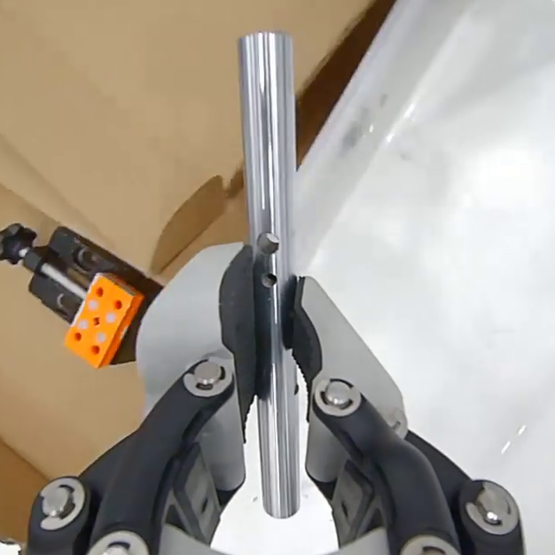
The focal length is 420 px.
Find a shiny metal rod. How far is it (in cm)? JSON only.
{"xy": [269, 165], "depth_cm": 11.7}
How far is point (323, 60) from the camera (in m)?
0.229
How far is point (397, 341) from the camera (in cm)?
27.7
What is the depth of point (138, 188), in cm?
25.0
